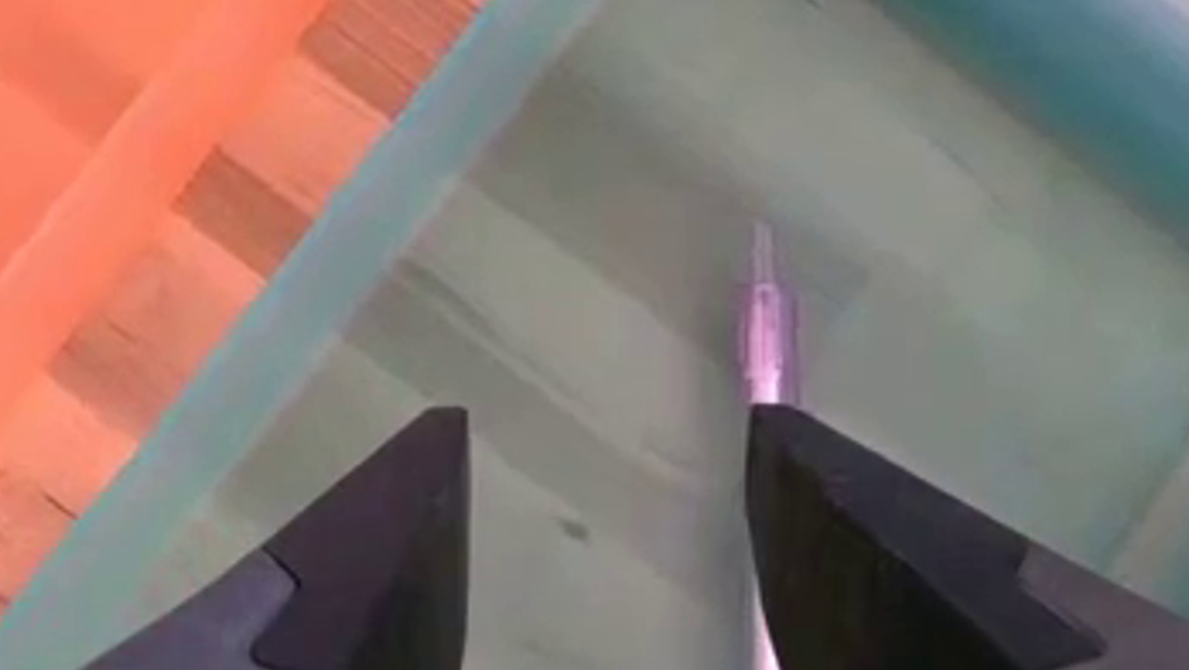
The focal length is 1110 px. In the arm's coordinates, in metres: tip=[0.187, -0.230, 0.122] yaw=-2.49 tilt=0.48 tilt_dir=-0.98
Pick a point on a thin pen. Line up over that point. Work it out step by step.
Thin pen: at (763, 381)
Spot straight below the gripper: (549, 421)
Gap right in the picture: about 0.046 m
Gap up in the picture: about 0.009 m
Picture right, in the arm's axes = (cos(yaw), sin(yaw)) = (cos(-2.49), sin(-2.49)) = (-0.795, -0.606)
Picture up, in the arm's axes = (-sin(yaw), cos(yaw)) = (0.606, -0.795)
Move = gap right * picture right + gap up * picture up = 0.046 * (-0.795, -0.606) + 0.009 * (0.606, -0.795) = (-0.031, -0.035) m
Goal = tip + move = (0.187, -0.230) + (-0.031, -0.035) = (0.156, -0.265) m
Distance to move = sqrt((-0.031)^2 + (-0.035)^2) = 0.047 m
Lined up to begin with (within 0.02 m)? 0.047 >= 0.02, so no
